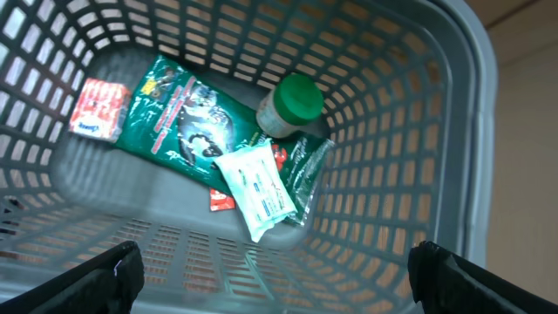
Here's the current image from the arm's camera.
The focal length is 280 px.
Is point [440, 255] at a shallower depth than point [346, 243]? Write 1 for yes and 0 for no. 1
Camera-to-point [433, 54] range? 10.6 in
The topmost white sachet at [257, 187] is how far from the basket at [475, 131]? 9.8 in
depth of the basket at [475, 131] 9.2 in
